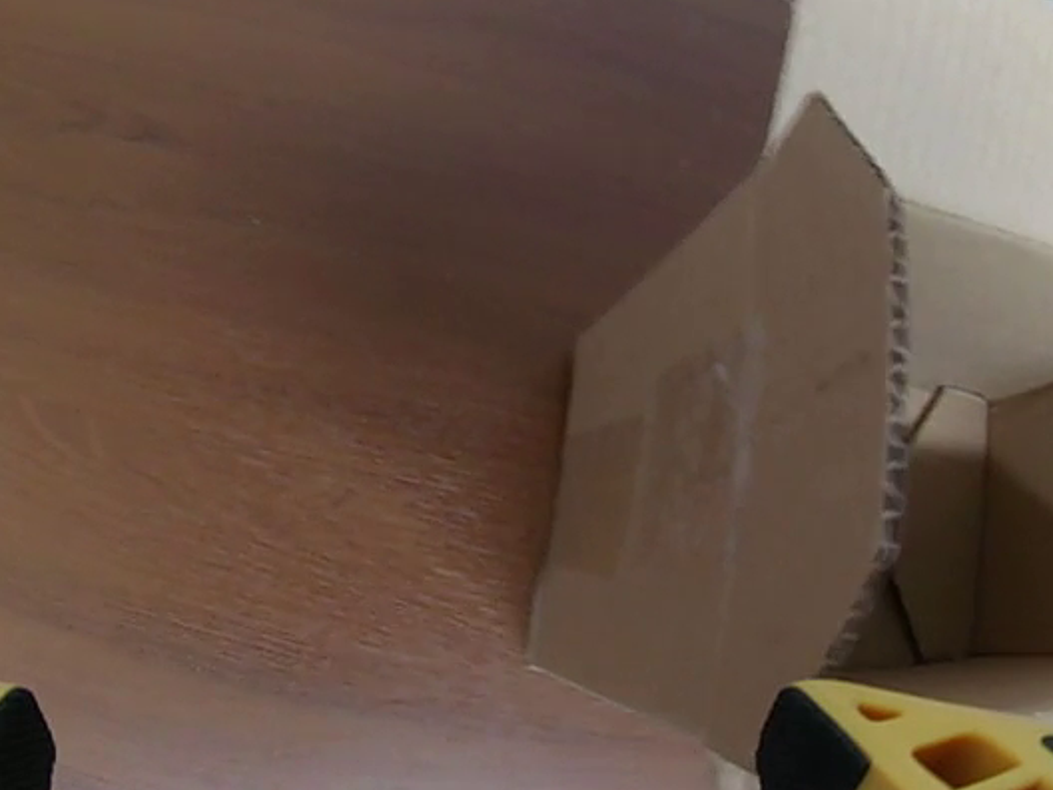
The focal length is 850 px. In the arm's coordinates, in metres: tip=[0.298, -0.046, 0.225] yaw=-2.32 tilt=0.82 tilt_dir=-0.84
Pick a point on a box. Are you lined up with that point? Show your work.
Box: at (1040, 489)
Going straight down, the gripper lands at: (356, 642)
Offset right in the image ≈ 0.304 m
Offset up in the image ≈ 0.040 m
Image right, in the arm's axes = (cos(yaw), sin(yaw)) = (cos(-2.32), sin(-2.32)) = (-0.681, -0.732)
Image up, in the arm's axes = (-sin(yaw), cos(yaw)) = (0.732, -0.681)
Move = offset right × image right + offset up × image up = 0.304 × (-0.681, -0.732) + 0.040 × (0.732, -0.681) = (-0.178, -0.250) m
New position = tip + move = (0.298, -0.046) + (-0.178, -0.250) = (0.120, -0.296) m
Length of the move = √((-0.178)² + (-0.250)²) = 0.307 m
Lined up (within 0.02 m)? 0.307 ≥ 0.02, so no
